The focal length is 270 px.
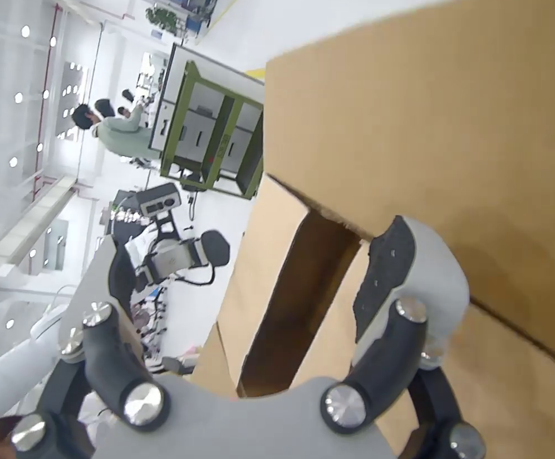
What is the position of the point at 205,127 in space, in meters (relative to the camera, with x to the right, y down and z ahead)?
(-0.502, -0.702, 1.747)

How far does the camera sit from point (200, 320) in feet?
8.563

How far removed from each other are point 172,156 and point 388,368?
5.824 ft

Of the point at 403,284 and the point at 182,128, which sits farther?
the point at 182,128

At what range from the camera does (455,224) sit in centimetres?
11.3

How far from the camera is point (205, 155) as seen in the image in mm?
1837

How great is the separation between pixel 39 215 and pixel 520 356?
7.035m

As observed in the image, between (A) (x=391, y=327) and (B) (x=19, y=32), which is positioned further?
(B) (x=19, y=32)

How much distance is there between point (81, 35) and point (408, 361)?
768.6 cm

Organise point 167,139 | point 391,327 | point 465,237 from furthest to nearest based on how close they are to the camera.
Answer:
point 167,139 > point 465,237 > point 391,327

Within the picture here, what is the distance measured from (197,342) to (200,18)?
5.530 metres

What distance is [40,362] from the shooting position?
46.9 centimetres

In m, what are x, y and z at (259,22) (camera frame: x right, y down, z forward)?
(-0.189, -2.175, 2.612)

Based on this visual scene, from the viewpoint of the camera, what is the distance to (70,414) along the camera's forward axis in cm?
6.3

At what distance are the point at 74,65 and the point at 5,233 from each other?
3828 mm

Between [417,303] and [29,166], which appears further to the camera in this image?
[29,166]

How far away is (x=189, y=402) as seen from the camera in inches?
2.24

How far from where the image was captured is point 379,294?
0.287 ft

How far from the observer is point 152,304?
12.362 feet

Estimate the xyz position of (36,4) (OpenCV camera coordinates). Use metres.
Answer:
(-4.762, -4.461, 4.235)

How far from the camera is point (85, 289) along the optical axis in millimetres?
84

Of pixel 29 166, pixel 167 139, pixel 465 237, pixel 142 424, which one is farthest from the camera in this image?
pixel 29 166

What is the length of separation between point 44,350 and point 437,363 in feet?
2.235
